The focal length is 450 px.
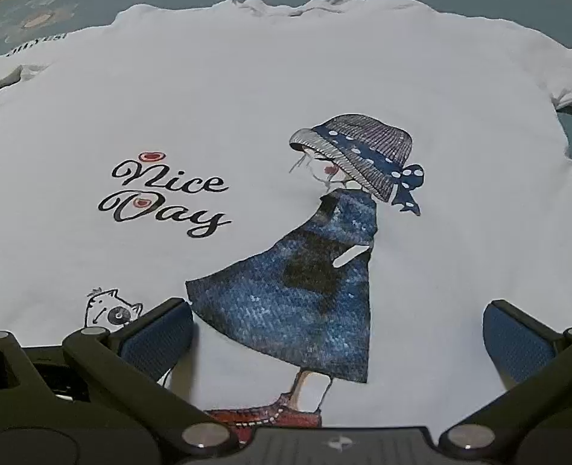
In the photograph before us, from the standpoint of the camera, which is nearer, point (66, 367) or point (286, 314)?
point (66, 367)

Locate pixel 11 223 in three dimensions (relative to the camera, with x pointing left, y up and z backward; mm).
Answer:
(149, 2, -210)

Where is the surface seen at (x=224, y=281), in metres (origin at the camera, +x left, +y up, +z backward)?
(0.023, -0.019, -0.169)

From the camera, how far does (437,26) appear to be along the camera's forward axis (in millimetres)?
361

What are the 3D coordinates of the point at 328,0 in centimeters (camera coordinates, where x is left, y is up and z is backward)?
(-4.4, 26.6, -46.7)

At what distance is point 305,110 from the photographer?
261mm

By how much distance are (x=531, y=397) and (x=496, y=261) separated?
0.10 metres

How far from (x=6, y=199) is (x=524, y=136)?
29.6cm

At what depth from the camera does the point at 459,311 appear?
0.483 feet

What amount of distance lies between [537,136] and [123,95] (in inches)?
11.04

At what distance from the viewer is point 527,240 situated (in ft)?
0.55

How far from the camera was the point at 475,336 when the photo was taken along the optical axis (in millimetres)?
139

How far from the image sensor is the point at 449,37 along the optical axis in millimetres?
339

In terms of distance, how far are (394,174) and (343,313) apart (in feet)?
0.27

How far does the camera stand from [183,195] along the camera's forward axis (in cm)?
21.0

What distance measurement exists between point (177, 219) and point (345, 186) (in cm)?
7.7

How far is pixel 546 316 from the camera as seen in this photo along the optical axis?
13.9 cm

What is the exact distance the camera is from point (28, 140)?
0.903 feet

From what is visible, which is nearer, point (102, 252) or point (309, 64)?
point (102, 252)

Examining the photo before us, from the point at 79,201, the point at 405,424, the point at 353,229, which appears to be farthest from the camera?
the point at 79,201

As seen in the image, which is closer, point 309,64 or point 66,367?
point 66,367

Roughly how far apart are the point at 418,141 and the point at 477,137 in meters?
0.03

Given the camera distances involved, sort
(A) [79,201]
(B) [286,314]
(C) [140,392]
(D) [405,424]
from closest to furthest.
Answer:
(C) [140,392], (D) [405,424], (B) [286,314], (A) [79,201]
